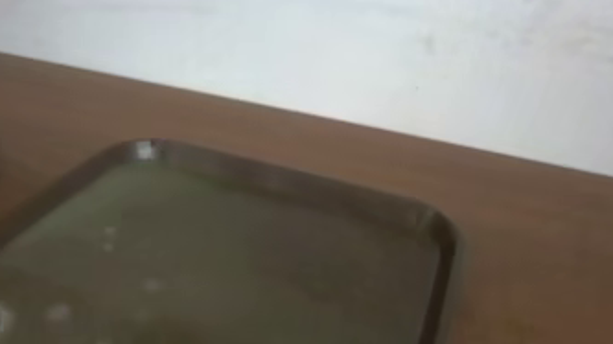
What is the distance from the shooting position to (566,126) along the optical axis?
0.578 metres

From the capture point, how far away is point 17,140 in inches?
20.91

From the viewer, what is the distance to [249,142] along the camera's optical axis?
0.574 metres

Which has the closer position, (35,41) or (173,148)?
(173,148)

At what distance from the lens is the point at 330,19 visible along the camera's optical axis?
23.80 inches

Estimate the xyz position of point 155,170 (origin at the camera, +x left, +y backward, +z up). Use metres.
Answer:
(0.130, -0.511, 0.002)

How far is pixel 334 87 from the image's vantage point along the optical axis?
2.077ft

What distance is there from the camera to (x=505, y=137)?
1.971 ft

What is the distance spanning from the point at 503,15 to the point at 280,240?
0.993 ft

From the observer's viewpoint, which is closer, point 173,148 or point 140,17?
point 173,148

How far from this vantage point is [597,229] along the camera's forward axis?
49.4 cm

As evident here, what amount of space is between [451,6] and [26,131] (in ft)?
1.365

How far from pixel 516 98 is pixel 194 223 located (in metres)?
0.336

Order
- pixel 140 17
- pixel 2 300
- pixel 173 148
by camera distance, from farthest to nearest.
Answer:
pixel 140 17 → pixel 173 148 → pixel 2 300

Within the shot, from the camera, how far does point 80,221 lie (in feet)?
1.410

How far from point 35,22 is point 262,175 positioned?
1.302ft

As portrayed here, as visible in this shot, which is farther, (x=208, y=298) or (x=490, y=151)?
(x=490, y=151)

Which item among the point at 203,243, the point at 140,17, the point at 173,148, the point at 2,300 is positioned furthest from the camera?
the point at 140,17

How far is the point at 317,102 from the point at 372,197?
19.0cm

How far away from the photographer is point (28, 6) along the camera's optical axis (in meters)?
0.704

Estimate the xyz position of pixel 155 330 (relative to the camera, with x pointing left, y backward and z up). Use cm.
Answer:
(8.8, -34.4, -9.2)

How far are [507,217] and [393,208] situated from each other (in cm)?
9.7

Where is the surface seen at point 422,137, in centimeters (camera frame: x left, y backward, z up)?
(-12.0, -62.6, 3.7)
